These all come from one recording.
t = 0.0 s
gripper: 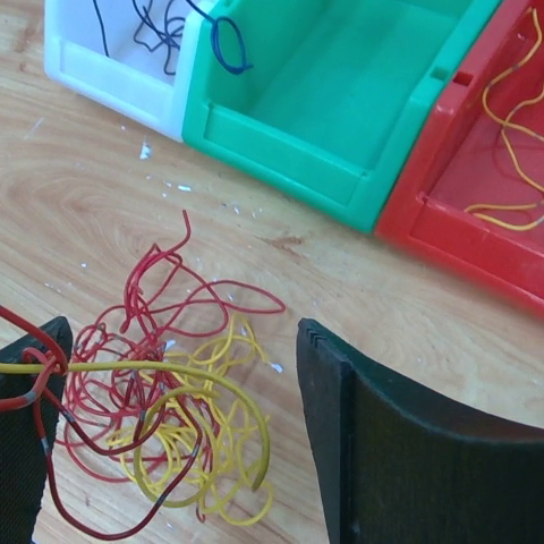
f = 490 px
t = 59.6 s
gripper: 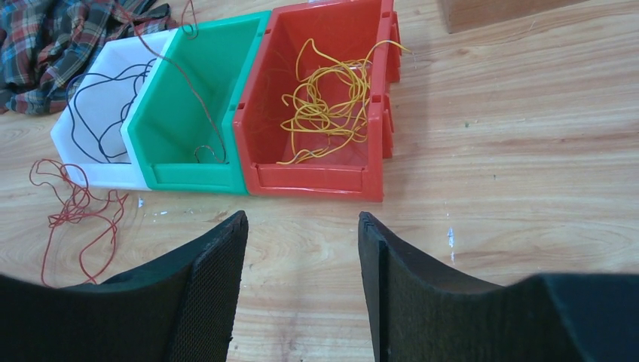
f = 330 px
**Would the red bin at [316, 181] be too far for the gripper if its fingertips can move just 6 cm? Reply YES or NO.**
YES

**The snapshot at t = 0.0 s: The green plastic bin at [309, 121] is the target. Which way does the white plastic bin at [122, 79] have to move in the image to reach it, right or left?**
Right

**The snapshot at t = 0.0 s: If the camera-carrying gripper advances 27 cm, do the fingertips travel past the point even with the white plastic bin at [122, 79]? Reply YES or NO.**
YES

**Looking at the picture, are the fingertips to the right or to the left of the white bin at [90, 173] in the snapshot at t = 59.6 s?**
Right

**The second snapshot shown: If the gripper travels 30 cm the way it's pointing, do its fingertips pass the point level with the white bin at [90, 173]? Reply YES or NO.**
YES

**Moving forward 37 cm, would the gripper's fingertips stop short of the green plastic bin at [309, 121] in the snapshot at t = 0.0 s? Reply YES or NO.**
NO

